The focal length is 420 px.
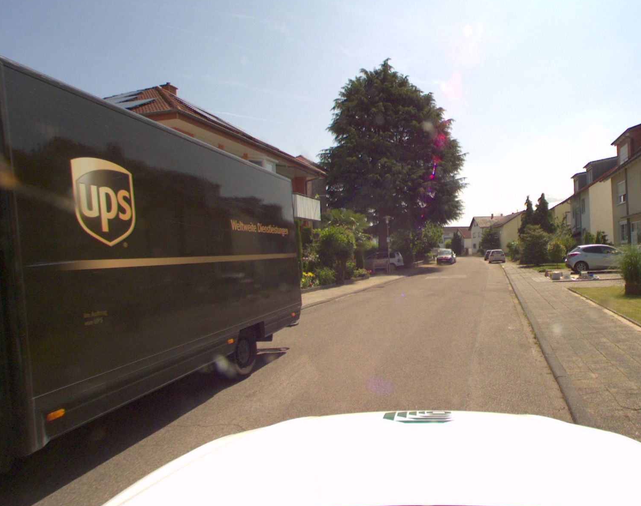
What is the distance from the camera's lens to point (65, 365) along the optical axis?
3218 millimetres

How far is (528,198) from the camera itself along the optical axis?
46036 millimetres

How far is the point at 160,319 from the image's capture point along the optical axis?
167 inches

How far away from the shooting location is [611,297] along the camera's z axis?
385 inches

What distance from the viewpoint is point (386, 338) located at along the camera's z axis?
7.32m

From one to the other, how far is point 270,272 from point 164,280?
2.09 meters

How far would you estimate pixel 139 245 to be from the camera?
3.95 metres

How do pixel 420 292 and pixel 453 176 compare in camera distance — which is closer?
pixel 420 292

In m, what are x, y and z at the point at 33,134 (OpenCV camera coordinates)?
(-1.85, -0.78, 3.30)

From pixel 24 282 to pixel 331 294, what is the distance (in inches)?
548

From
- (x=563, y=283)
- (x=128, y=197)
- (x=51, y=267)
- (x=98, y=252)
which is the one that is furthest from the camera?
(x=563, y=283)

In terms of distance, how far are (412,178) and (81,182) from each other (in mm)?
29936

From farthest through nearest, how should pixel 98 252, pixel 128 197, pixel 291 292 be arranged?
pixel 291 292 → pixel 128 197 → pixel 98 252

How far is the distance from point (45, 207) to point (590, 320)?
326 inches

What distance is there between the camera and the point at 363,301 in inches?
535

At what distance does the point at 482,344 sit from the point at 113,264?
17.0ft

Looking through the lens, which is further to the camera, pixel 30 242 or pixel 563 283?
pixel 563 283

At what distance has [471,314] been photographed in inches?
374

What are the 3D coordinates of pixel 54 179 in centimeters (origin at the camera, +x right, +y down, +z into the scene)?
(-173, -49, 330)

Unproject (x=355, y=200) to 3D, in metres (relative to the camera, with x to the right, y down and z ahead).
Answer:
(3.21, -4.36, 34.92)

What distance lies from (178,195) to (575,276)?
1860 cm

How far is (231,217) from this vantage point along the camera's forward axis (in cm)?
542

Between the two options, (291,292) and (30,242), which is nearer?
(30,242)
